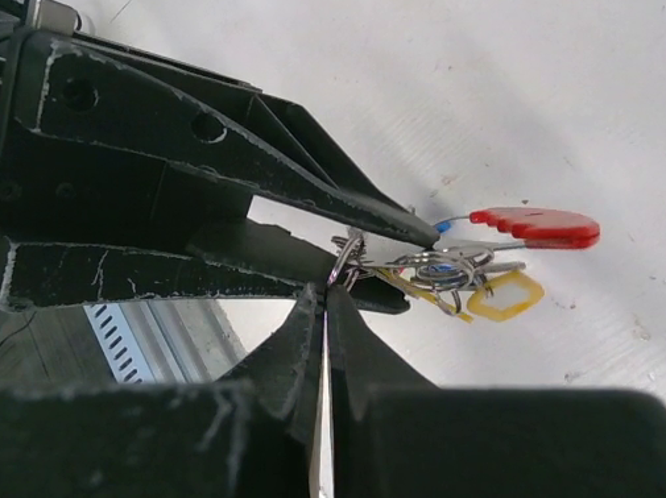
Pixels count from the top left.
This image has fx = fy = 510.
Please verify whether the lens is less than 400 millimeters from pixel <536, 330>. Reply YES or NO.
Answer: YES
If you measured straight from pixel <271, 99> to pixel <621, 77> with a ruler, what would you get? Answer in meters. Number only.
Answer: 0.251
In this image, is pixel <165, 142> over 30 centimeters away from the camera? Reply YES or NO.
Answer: NO
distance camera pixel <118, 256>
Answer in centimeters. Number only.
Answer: 14.6
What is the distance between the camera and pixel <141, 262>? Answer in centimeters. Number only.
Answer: 15.0
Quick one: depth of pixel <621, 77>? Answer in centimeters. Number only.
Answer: 31.9
